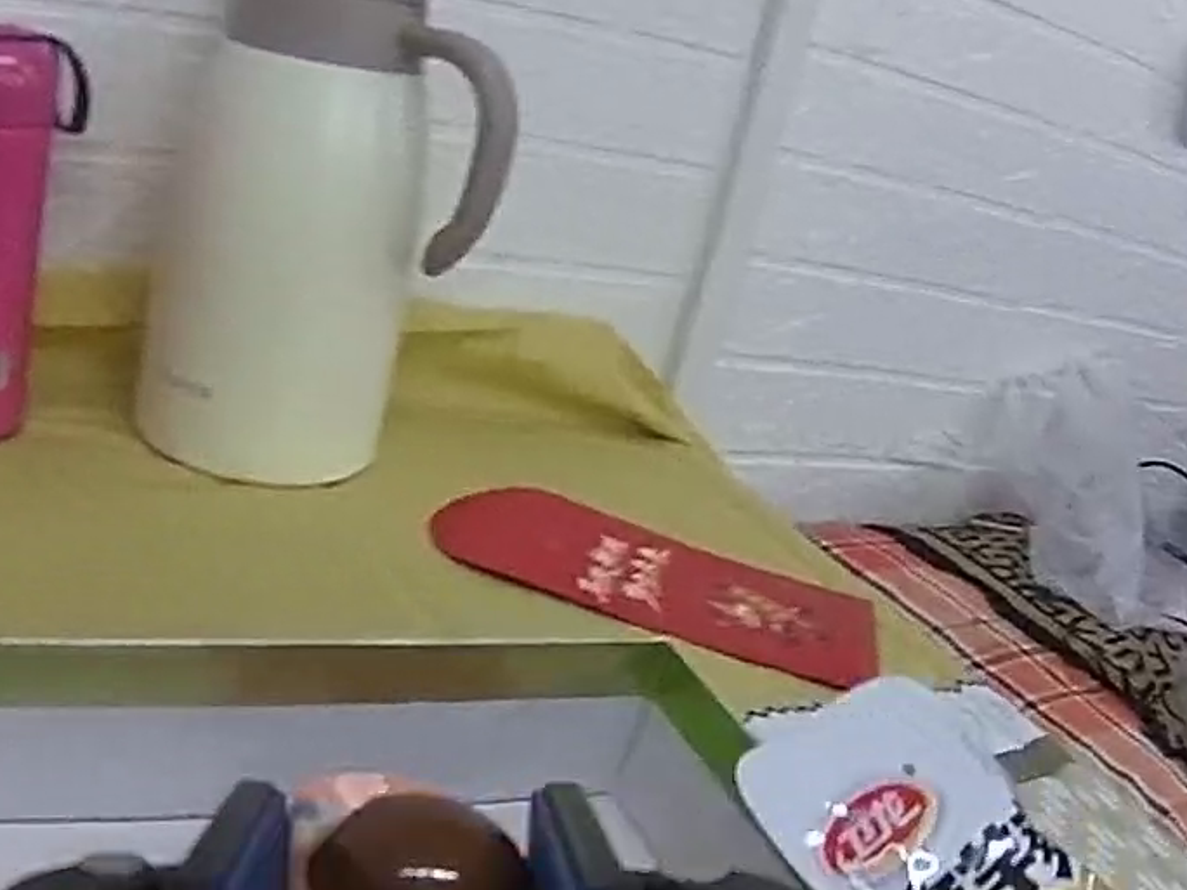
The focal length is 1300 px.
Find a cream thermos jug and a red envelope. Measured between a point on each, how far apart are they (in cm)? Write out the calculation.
Cream thermos jug: at (304, 212), depth ~ 59.6 cm
Red envelope: at (648, 585), depth ~ 62.8 cm
Gap in the image plane ~ 24.2 cm
Depth gap = 62.8 - 59.6 = 3.2 cm
Straight-line distance = sqrt(gap in the image plane**2 + depth gap**2) = sqrt(24.2**2 + 3.2**2) = 24.4 cm
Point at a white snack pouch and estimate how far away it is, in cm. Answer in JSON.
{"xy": [899, 818], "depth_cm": 22.0}
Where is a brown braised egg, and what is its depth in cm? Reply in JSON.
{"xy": [415, 880], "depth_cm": 13.9}
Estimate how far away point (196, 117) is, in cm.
60.2
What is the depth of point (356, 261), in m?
0.614
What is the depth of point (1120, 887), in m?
0.471
